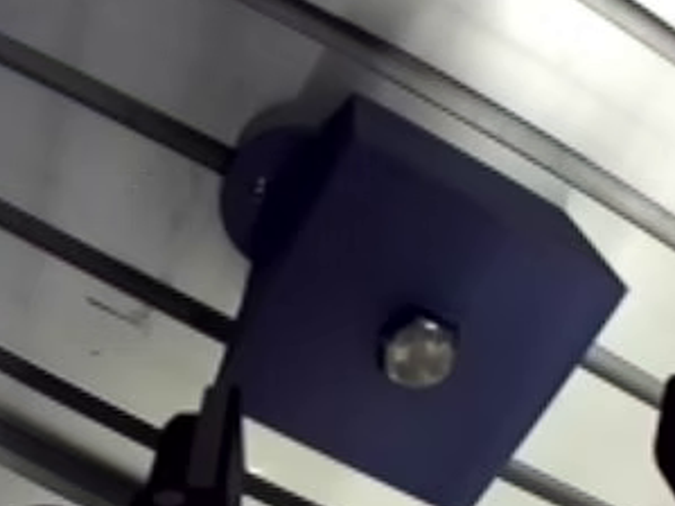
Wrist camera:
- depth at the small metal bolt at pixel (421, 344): 20 centimeters.
